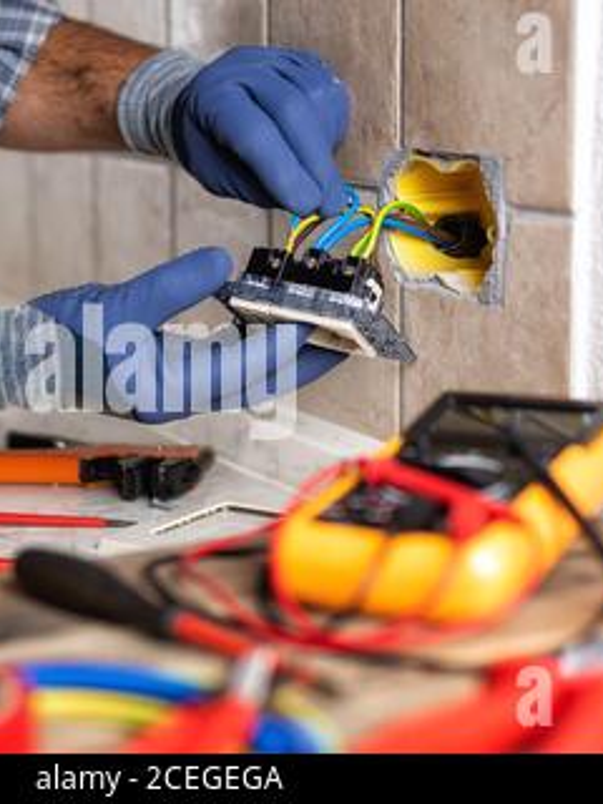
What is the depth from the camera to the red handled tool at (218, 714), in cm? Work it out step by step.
Opposite edges: (134, 752), (272, 650)
Actual span across the line of sight ≈ 6.3 cm
Span in pixels = sqrt((272 - 134)^2 + (752 - 650)^2) = 172 px
Focal length ≈ 1510 px
Depth = focal length * actual span / span in pixels = 1510 * 6.3 / 172 = 55.3 cm
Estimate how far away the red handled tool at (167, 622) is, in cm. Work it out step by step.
Opposite edges: (12, 581), (330, 680)
Actual span across the line of sight ≈ 14.2 cm
Span in pixels = sqrt((330 - 12)^2 + (680 - 581)^2) = 333 px
Depth = focal length * actual span / span in pixels = 1510 * 14.2 / 333 = 64.4 cm
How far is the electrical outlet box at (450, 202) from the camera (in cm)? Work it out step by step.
Opposite edges: (451, 151), (451, 295)
Actual span across the line of sight ≈ 9.5 cm
Span in pixels = 295 - 151 = 144 px
Depth = focal length * actual span / span in pixels = 1510 * 9.5 / 144 = 99.6 cm
